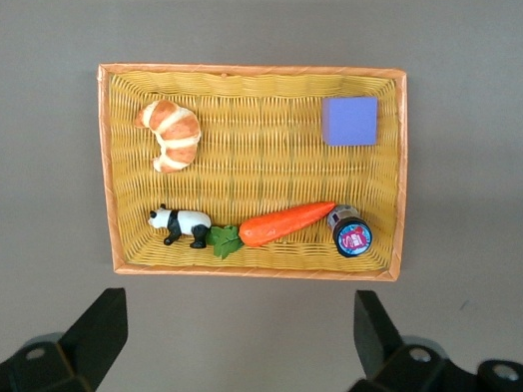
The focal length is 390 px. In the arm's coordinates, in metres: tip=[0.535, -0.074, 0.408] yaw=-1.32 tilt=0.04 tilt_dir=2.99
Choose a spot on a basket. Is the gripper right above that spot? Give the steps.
Basket: pixel (264, 160)
Where the gripper would land: (262, 175)
Offset right in the image ≈ 0.005 m
Offset up in the image ≈ 0.023 m
Image right, in the arm's axes = (cos(yaw), sin(yaw)) = (cos(-1.32), sin(-1.32)) = (0.248, -0.969)
Image up, in the arm's axes = (-sin(yaw), cos(yaw)) = (0.969, 0.248)
Move = offset right × image right + offset up × image up = 0.005 × (0.248, -0.969) + 0.023 × (0.969, 0.248) = (0.024, 0.001) m
Target = tip + move = (0.535, -0.074) + (0.024, 0.001) = (0.559, -0.073) m
Distance to move = √(0.024² + 0.001²) = 0.024 m
Lined up (within 0.02 m)? 0.024 ≥ 0.02, so no
